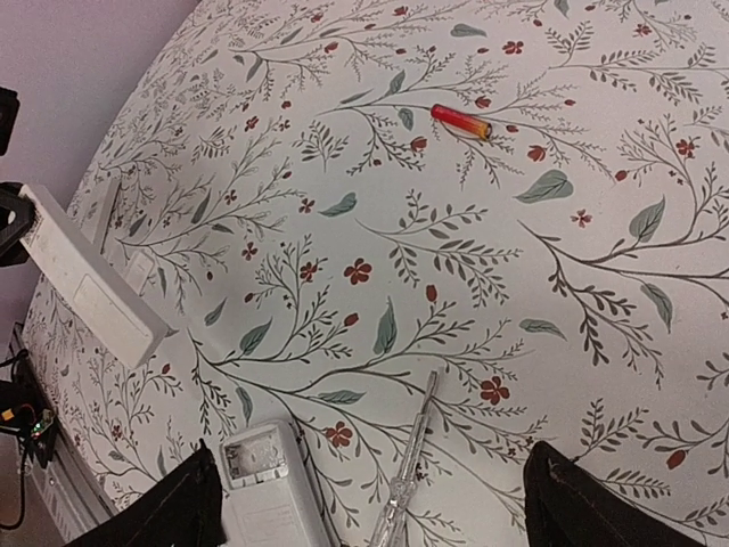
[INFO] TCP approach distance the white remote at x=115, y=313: 10.5 cm.
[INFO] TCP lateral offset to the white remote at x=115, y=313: 14.9 cm to the left.
